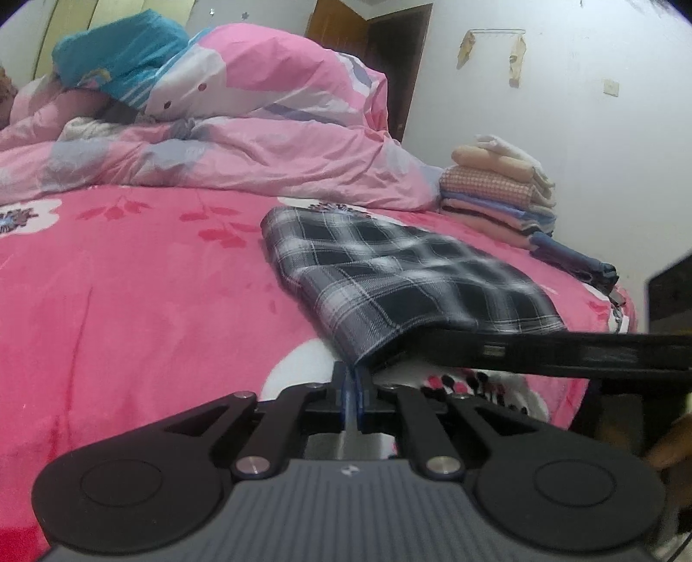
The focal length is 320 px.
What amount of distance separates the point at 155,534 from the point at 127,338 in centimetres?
16.2

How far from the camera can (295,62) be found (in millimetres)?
700

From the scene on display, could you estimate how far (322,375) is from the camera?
0.172 metres

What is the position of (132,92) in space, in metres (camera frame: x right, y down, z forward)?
(-0.559, -0.518, 0.561)

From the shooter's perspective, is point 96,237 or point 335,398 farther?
point 96,237

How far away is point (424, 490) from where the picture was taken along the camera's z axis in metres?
0.051

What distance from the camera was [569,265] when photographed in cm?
61.5

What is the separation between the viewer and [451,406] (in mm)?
86

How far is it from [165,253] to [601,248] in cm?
170.0

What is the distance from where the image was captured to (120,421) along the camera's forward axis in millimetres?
109

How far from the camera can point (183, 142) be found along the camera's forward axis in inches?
24.77

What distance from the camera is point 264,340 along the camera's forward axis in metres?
0.194

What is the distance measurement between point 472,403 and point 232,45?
94.8 cm

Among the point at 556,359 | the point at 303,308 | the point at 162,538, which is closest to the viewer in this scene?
the point at 162,538

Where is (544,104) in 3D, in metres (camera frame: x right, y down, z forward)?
(1.098, -1.063, 1.322)

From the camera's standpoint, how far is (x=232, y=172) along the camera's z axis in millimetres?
609

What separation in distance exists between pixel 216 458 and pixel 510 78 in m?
2.196

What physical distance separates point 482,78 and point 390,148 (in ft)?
4.914

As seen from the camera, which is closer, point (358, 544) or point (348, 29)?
point (358, 544)

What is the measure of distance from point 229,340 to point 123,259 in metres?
0.173

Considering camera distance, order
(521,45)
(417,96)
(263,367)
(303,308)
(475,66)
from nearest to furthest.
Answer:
(263,367), (303,308), (521,45), (475,66), (417,96)

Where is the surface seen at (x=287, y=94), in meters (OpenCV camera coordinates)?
(-0.168, -0.539, 0.739)

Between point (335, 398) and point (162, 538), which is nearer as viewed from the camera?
point (162, 538)
